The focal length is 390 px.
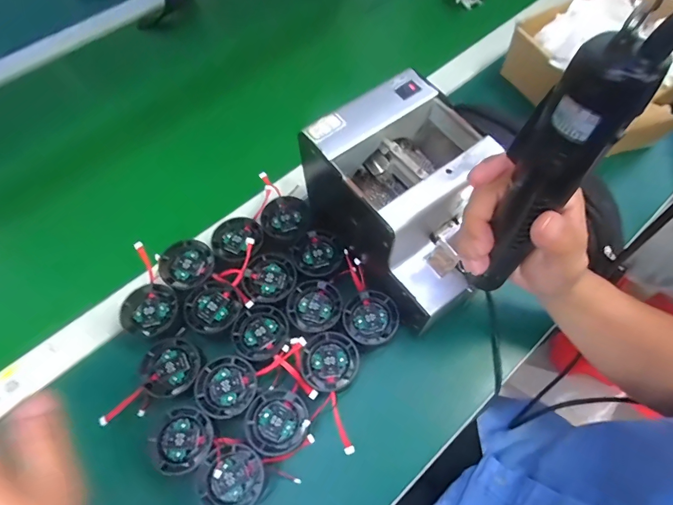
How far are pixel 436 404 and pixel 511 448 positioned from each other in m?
0.10

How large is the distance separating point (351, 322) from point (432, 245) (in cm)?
10.4

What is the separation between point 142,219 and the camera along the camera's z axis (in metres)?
1.75

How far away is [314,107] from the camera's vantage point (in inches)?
72.97

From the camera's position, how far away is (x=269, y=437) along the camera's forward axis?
12.93 inches

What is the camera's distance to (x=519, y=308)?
40.2cm

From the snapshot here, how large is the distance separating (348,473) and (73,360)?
307 millimetres

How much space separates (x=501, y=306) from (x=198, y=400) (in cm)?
31.0

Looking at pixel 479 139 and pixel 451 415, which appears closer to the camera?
pixel 479 139

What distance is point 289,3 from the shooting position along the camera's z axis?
4.895 feet

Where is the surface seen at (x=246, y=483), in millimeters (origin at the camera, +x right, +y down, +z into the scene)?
(-73, 191, 317)

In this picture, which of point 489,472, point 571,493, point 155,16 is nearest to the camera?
point 571,493

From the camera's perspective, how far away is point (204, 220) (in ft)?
6.25

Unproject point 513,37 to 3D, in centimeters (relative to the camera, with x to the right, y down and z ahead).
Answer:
(23.0, -27.8, 51.2)

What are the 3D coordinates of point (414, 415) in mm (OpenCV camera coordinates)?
(86, 180, 416)

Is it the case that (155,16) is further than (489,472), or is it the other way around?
(155,16)

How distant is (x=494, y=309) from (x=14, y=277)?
1269 millimetres

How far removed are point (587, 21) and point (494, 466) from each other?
1.893 ft

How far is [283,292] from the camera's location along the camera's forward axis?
0.39 meters

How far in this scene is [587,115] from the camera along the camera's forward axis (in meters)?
0.18

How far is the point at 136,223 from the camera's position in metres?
1.75

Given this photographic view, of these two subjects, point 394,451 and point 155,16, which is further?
point 155,16

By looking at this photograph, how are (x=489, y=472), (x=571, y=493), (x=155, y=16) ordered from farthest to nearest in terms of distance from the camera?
(x=155, y=16), (x=489, y=472), (x=571, y=493)
